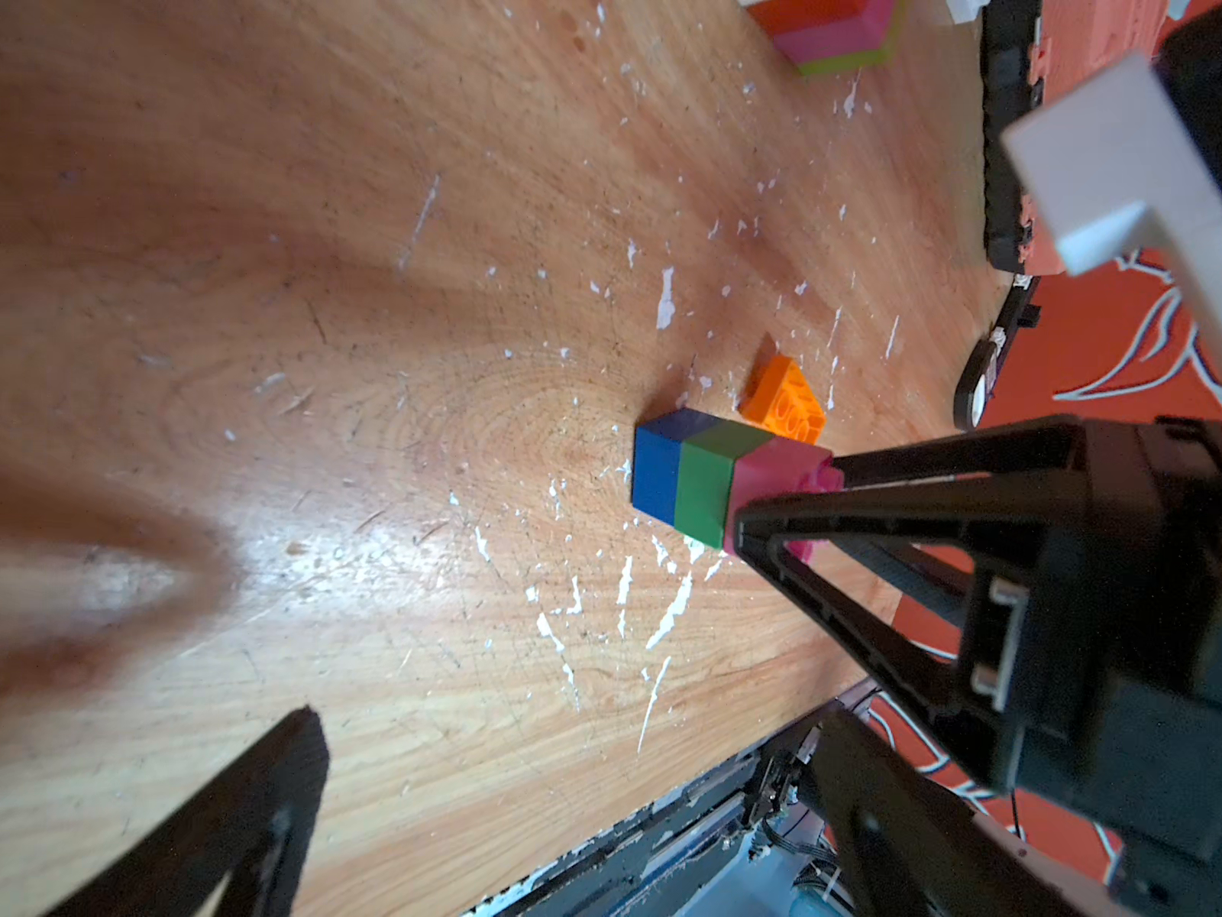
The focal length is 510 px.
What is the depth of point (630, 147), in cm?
15.0
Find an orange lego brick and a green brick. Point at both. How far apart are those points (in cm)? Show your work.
Orange lego brick: pixel (781, 406), depth ~ 23.5 cm
Green brick: pixel (709, 453), depth ~ 16.5 cm
Difference in the image plane ~ 5.5 cm
Depth difference = 23.5 - 16.5 = 7.0 cm
Distance = sqrt(difference in the image plane**2 + depth difference**2) = sqrt(5.5**2 + 7.0**2) = 8.9 cm
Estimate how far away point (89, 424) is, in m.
0.087
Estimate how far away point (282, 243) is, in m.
0.098
